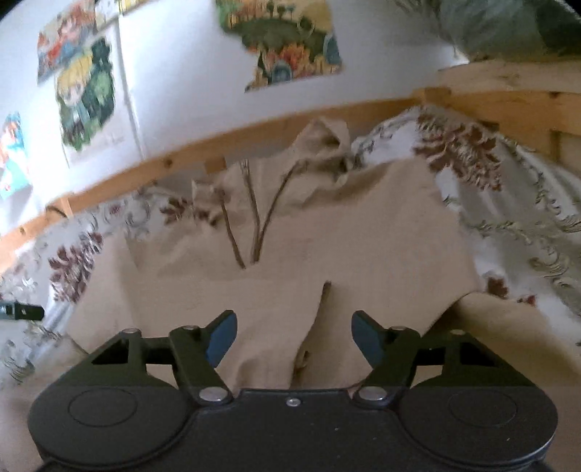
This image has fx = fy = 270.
the floral bedspread near [508, 203] depth (from camera) (metres): 0.253
the point at [417, 34] depth estimate (metres): 0.467
the beige hooded sweatshirt near [291, 247] distance from lens (metres): 0.347
the point at [478, 66] or the point at [155, 82] in front: point at [478, 66]
the point at [314, 365] observed depth (metres): 0.204
measured depth of the point at [149, 122] (metres): 0.574
Euclidean the point at [210, 87]–the point at [314, 365] (metres): 0.632
